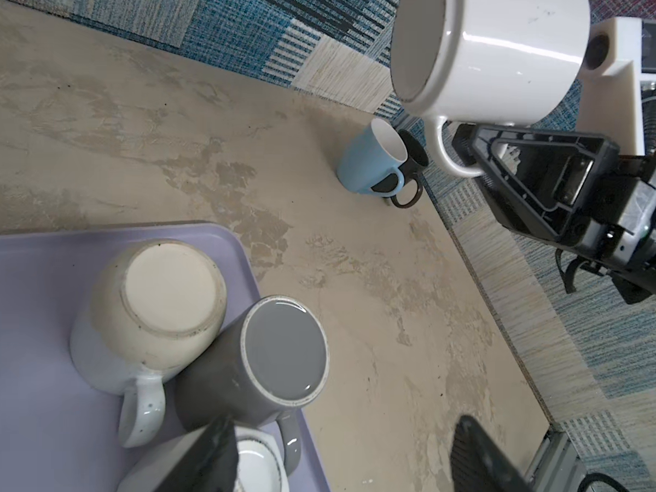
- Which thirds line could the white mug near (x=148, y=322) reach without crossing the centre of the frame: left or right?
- left
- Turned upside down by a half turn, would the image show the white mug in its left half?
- no
